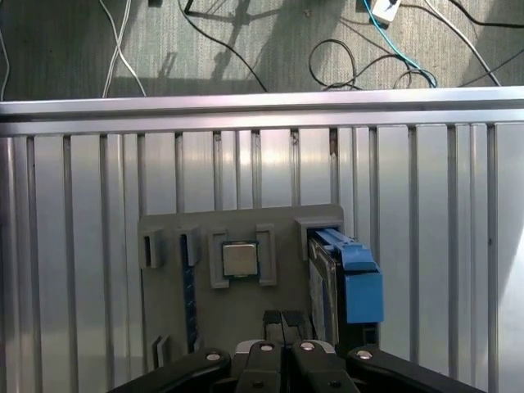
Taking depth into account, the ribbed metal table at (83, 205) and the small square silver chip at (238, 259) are 0.175 m apart.
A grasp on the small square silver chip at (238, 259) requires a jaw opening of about 0.034 m.
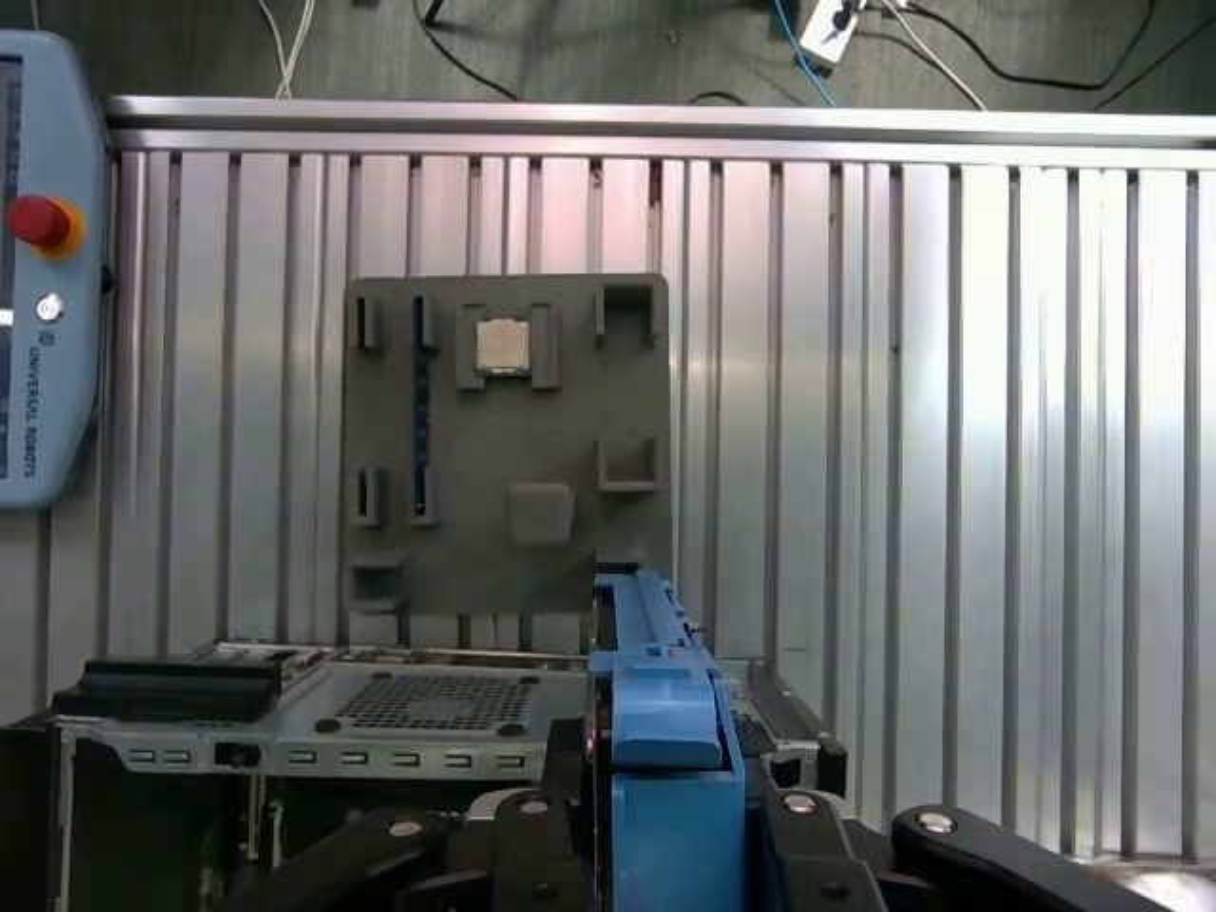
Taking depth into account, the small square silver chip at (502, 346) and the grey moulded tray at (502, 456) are 0.070 m apart.
